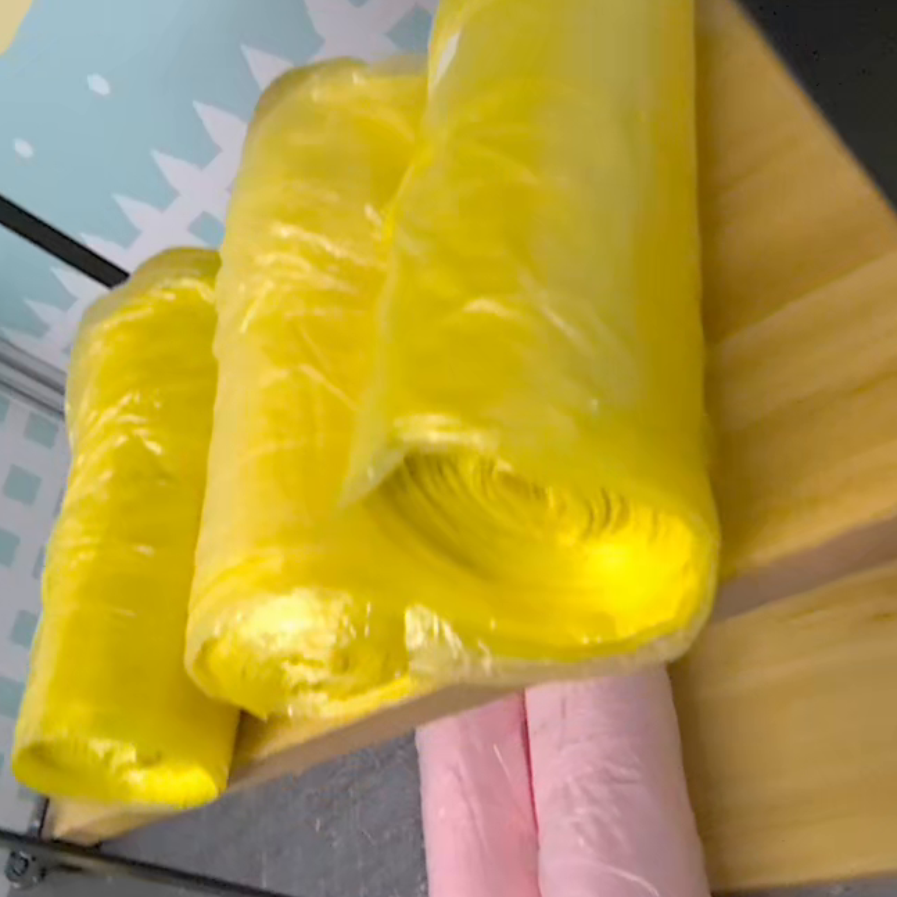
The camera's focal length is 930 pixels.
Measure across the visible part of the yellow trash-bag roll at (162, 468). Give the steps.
Physical span ≈ 13.3 cm
Opposite edges: (115, 803), (194, 250)
Span in the image = sqrt((194 - 115)^2 + (803 - 250)^2) = 559 px
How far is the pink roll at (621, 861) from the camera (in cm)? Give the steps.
Physical span ≈ 4.9 cm
Opposite edges: (539, 875), (701, 849)
Span in the image = sqrt((701 - 539)^2 + (875 - 849)^2) = 164 px
Distance = focal length * physical span / span in the image = 930 * 4.9 / 164 = 27.8 cm
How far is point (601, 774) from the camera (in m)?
0.293
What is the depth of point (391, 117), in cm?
19.4
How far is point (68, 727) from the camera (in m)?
0.198
